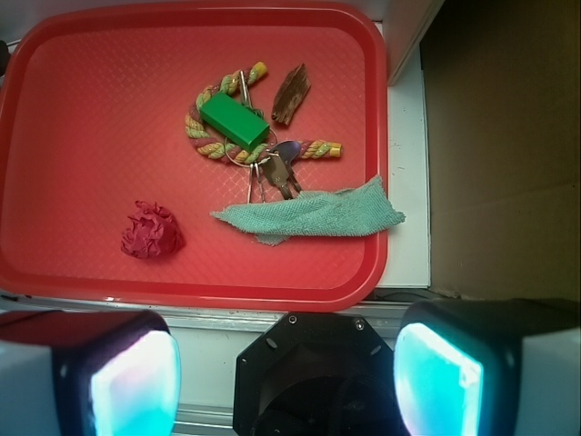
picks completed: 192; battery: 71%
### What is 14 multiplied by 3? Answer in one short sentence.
14 multiplied by 3 is 42.

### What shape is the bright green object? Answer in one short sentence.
It is a rectangular block.

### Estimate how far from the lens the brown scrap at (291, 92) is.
288 mm

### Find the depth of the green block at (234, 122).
271 mm

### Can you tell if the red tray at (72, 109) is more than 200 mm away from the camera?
Yes

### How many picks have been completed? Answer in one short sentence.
192 picks have been completed.

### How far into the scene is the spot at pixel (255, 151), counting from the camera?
276 mm

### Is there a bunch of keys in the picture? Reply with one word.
Yes

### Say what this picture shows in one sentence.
A red tray holds a colourful piece of rope, a green block, some keys, a brown scrap, a teal cloth and a crumpled ball of red paper, with parts of a gripper at the bottom edge.

